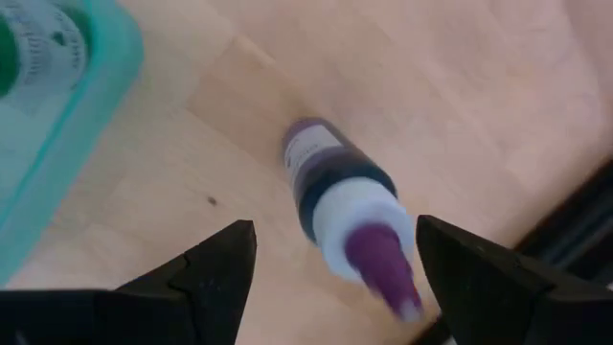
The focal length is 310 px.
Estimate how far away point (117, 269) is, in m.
0.184
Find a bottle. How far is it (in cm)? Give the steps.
Pixel: (356, 223)
Opposite edges: (313, 242), (396, 200)
Span in pixels = sqrt((396 - 313)^2 + (242 - 200)^2) = 93 px
Real span: about 2.7 cm
Depth = focal length * real span / span in pixels = 310 * 2.7 / 93 = 9.0 cm
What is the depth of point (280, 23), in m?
0.149
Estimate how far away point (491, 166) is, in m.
0.201
